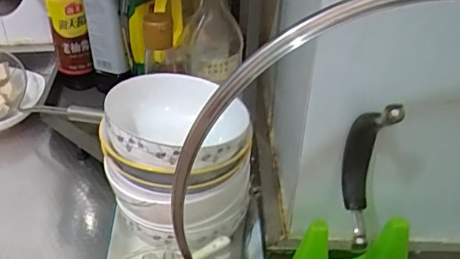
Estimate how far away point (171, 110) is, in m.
0.488
